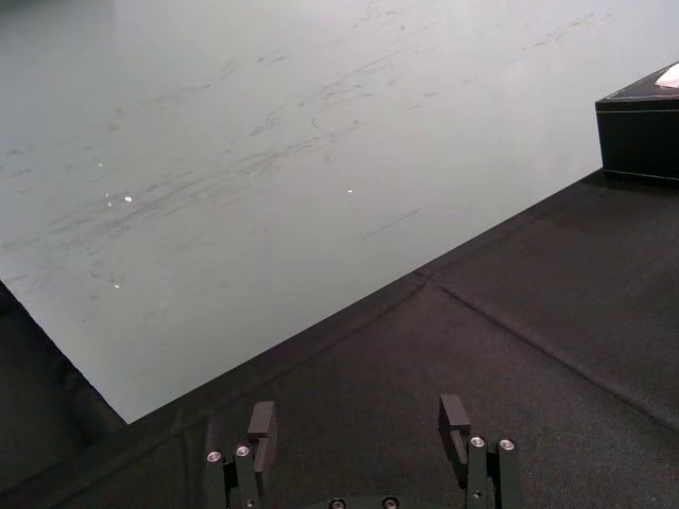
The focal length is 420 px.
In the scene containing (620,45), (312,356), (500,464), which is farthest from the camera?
(620,45)

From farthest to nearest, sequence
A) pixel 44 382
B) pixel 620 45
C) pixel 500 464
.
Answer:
1. pixel 620 45
2. pixel 44 382
3. pixel 500 464

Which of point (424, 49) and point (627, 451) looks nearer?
point (627, 451)

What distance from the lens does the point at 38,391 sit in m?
0.593

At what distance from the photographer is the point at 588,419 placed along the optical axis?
0.273 m

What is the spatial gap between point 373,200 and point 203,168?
0.916 ft

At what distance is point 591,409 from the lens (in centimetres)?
27.8

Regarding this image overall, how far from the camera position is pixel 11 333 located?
58.2 centimetres

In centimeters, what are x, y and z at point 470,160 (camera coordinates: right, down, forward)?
(22.9, -16.9, 75.5)

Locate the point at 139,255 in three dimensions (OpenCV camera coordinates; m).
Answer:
(-0.307, 0.000, 0.631)

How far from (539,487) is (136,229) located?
0.590m

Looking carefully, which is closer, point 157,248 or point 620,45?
point 157,248

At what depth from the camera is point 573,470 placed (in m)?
0.246

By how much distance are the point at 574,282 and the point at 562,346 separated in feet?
0.299

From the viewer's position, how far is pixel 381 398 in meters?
0.401

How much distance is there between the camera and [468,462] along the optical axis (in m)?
0.137

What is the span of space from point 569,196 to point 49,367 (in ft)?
2.543

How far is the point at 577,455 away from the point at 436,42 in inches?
24.59

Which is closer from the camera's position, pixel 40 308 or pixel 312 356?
pixel 312 356

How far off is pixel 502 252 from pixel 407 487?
0.319 metres

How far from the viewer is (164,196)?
0.618 metres

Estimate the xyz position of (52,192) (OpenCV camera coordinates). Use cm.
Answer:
(-40.4, -8.7, 57.9)

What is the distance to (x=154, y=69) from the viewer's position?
0.573m
